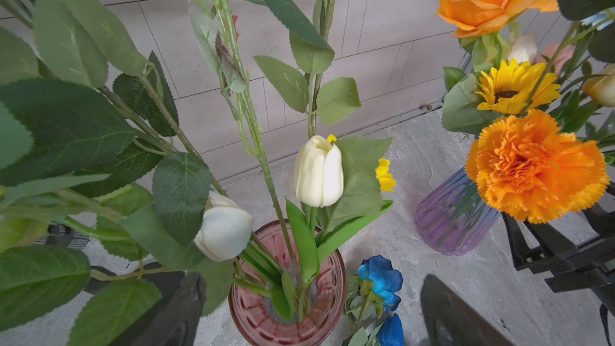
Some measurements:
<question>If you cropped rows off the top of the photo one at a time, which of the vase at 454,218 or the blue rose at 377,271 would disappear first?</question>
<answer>the vase</answer>
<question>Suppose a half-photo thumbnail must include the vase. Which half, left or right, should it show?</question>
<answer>right</answer>
